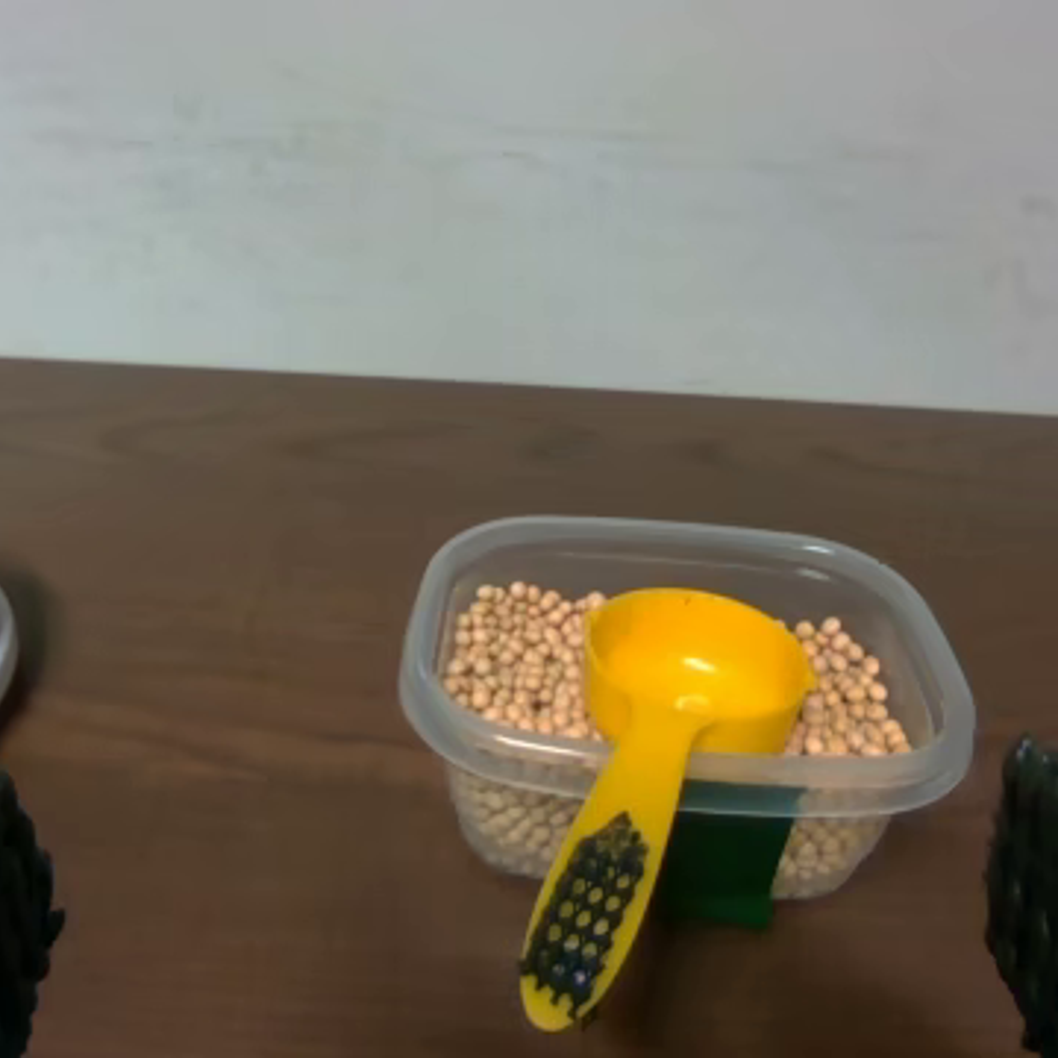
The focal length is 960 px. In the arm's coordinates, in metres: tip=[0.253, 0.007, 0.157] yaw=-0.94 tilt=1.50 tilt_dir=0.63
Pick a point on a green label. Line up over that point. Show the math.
Green label: pixel (739, 862)
Where the gripper would land: below the image
Error right in the image ≈ 0.070 m
Error up in the image ≈ 0.120 m
Image right, in the arm's axes = (cos(yaw), sin(yaw)) = (cos(-0.94), sin(-0.94)) = (0.590, -0.808)
Image up, in the arm's axes = (-sin(yaw), cos(yaw)) = (0.808, 0.590)
Move = error right × image right + error up × image up = 0.070 × (0.590, -0.808) + 0.120 × (0.808, 0.590) = (0.138, 0.014) m
New position = tip + move = (0.253, 0.007) + (0.138, 0.014) = (0.391, 0.021) m
Length of the move = √(0.138² + 0.014²) = 0.139 m
Lined up already (within 0.02 m)? 0.139 ≥ 0.02, so no
